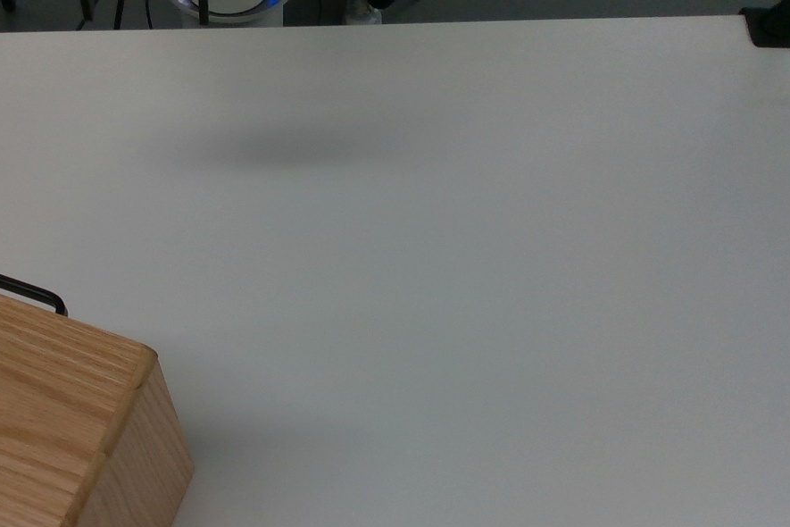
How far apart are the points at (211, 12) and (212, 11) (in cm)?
0.2
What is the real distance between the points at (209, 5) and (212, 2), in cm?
0.5
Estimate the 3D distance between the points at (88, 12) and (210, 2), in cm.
9.8
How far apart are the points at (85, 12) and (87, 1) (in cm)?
0.9
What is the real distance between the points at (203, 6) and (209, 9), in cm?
0.9
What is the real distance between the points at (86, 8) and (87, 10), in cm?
0.2
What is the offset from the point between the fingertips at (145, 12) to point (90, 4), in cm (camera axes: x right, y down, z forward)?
-4.3, -0.3, -1.0
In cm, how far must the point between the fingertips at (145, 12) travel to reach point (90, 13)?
4.4
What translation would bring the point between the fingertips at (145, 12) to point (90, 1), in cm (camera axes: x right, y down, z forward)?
-4.3, -0.5, -1.0
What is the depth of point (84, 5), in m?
0.631
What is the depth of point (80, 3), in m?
0.628
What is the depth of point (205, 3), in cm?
63.7
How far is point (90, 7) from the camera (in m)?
0.643
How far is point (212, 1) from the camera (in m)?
0.636
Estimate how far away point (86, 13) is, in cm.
63.8
